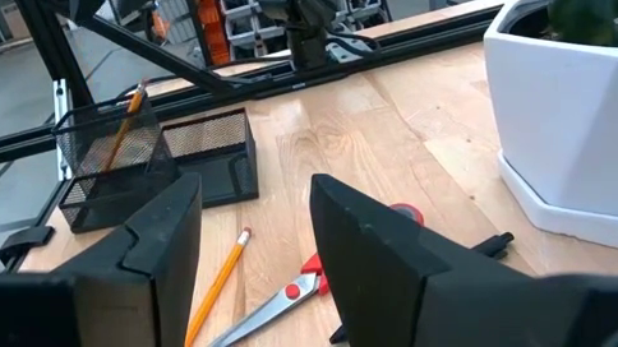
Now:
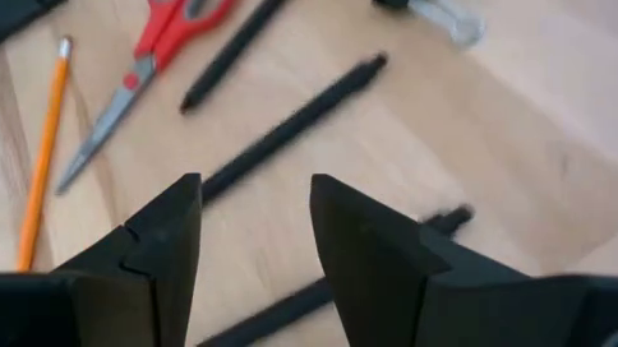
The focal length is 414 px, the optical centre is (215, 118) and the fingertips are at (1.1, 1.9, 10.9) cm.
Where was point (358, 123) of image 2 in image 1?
out of view
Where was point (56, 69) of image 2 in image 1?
[231, 251]
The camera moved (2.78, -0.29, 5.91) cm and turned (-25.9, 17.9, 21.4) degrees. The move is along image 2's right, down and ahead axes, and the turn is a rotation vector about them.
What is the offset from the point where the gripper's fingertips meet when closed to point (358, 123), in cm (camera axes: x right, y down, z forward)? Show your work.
Same point in image 1: out of view, so can't triangulate
Estimated depth ≈ 20.2 cm
Right of the camera = (x - centre x) · depth / focal length = (358 - 215) · 20.2 / 414 = 7.0 cm
Down from the camera = (y - centre y) · depth / focal length = (123 - 118) · 20.2 / 414 = 0.2 cm
From the fingertips = (right, down, depth) - fingertips = (7.0, 0.2, 20.2) - (1.1, 1.9, 10.9) = (5.9, -1.7, 9.3) cm
Between the fingers? no
